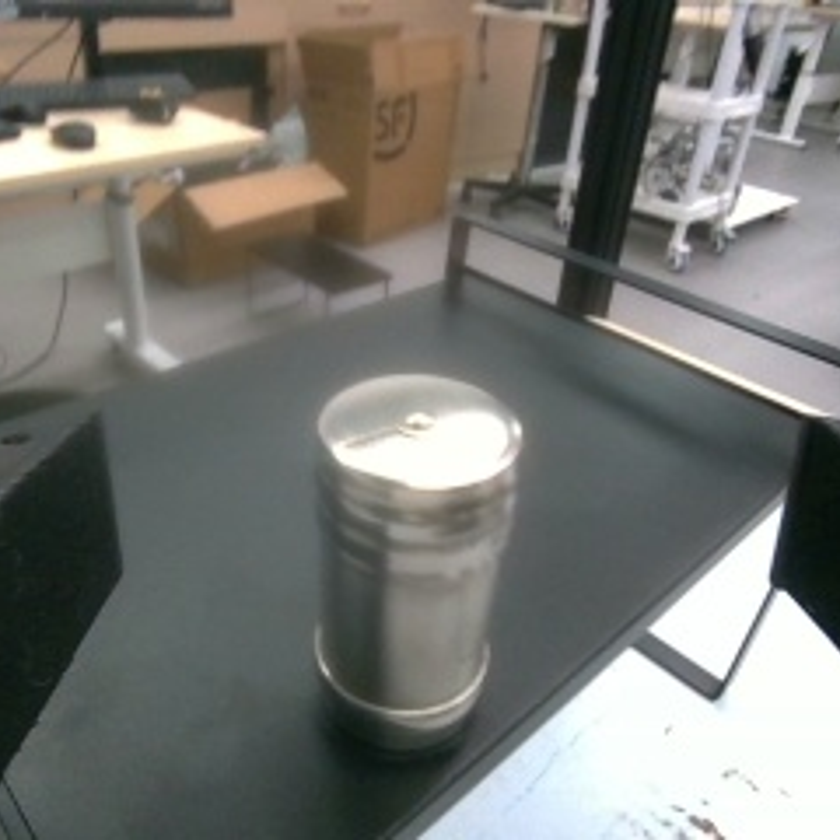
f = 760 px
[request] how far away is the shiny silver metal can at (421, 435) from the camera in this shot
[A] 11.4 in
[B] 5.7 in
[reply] B
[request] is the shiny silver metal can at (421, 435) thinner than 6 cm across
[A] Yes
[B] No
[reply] A
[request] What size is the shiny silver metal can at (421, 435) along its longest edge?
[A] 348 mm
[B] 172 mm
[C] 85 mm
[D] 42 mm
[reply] C
